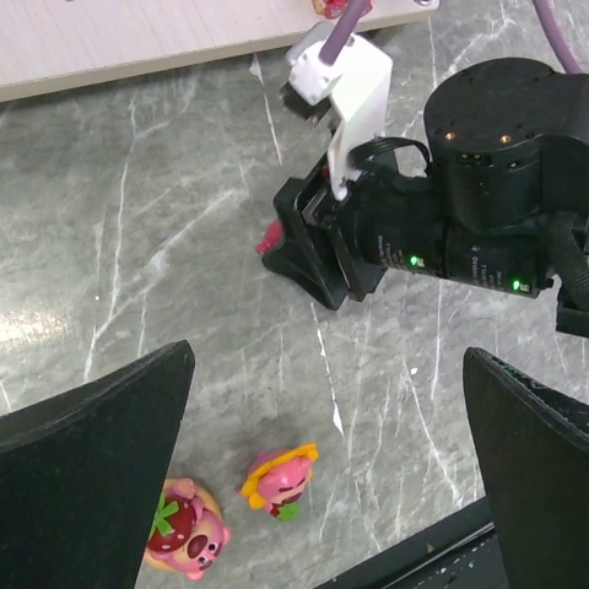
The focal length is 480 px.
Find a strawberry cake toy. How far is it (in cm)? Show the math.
Location: (281, 473)
Endpoints: (252, 464), (306, 485)
Apparent size = sqrt((306 - 252)^2 + (485 - 464)^2) = 58 px
True size: about 3.8 cm
Depth = focal length * true size / apparent size = 480 * 3.8 / 58 = 31.4 cm
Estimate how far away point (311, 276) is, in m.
0.332
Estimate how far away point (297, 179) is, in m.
0.272
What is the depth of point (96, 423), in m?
0.093
